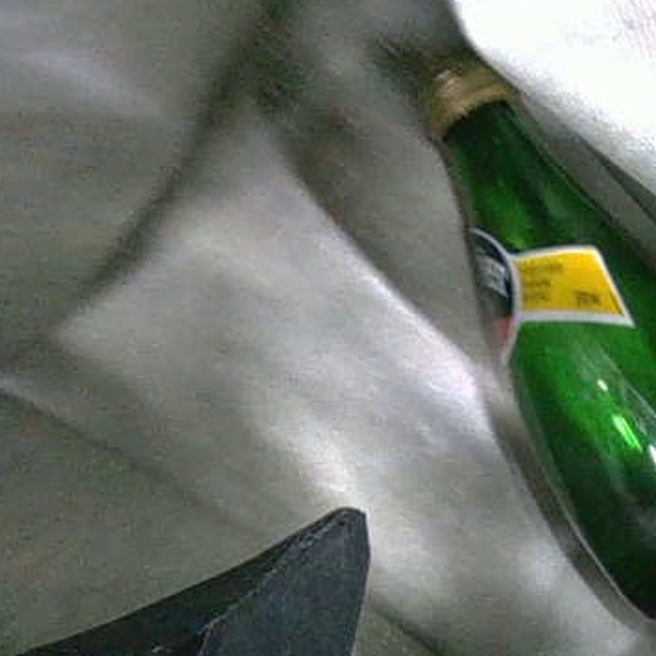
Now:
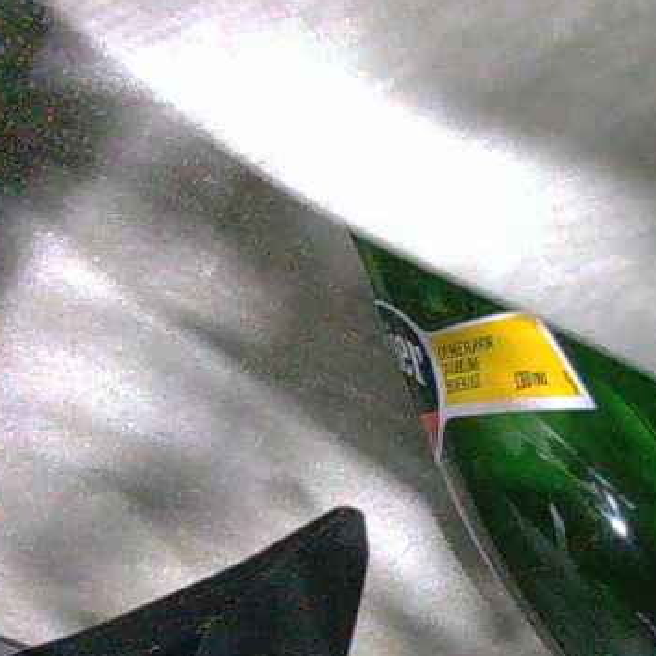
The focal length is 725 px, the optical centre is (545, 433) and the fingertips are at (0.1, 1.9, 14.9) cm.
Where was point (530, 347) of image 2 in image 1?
[589, 274]
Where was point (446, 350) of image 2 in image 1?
[526, 271]
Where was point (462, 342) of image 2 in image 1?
[539, 266]
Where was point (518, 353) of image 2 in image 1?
[580, 278]
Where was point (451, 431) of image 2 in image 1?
[521, 333]
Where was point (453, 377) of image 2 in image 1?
[529, 292]
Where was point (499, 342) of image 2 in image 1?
[567, 269]
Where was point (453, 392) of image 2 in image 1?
[527, 302]
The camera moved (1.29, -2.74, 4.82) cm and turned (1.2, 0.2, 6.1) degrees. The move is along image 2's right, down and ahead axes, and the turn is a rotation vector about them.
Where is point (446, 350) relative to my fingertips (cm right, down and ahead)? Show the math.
Same point in image 1: (526, 271)
Lens distortion: small
Without the rotation = (526, 271) rotated by (-1.2, -0.2, -6.1) degrees = (507, 290)
Parallax in x = 507 − 446 = 61 px
Pixels from centre = 507 − 545 = -38 px
Depth = (focal length × move right − pixels from centre × move ahead) ÷ parallax = (725 × 1.29 − (-38) × 4.82) ÷ 61 = (935.25 − (-183.16)) ÷ 61 = 1118.41 ÷ 61 = 18.3 cm
Right of the camera = (x − centre x) × depth ÷ focal length = (446 − 545) × 18.3 ÷ 725 = -2.5 cm
Down from the camera = (y − centre y) × depth ÷ focal length = (350 − 433) × 18.3 ÷ 725 = -2.1 cm
From the fingertips = (right, down, depth) − fingertips = (-2.5, -2.1, 18.3) − (0.1, 1.9, 14.9) = (-2.6, -4.0, 3.4) cm
If I closed now, would that point be between the fingertips? no
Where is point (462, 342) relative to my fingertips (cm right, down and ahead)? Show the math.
Same point in image 1: (539, 266)
Lens distortion: small
Without the rotation = (539, 266) rotated by (-1.2, -0.2, -6.1) degrees = (520, 284)
Parallax in x = 520 − 462 = 58 px
Pixels from centre = 520 − 545 = -25 px
Depth = (focal length × move right − pixels from centre × move ahead) ÷ parallax = (725 × 1.29 − (-25) × 4.82) ÷ 58 = (935.25 − (-120.5)) ÷ 58 = 1055.75 ÷ 58 = 18.2 cm
Right of the camera = (x − centre x) × depth ÷ focal length = (462 − 545) × 18.2 ÷ 725 = -2.1 cm
Down from the camera = (y − centre y) × depth ÷ focal length = (342 − 433) × 18.2 ÷ 725 = -2.3 cm
From the fingertips = (right, down, depth) − fingertips = (-2.1, -2.3, 18.2) − (0.1, 1.9, 14.9) = (-2.2, -4.2, 3.3) cm
If I closed now, would that point be between the fingertips? no
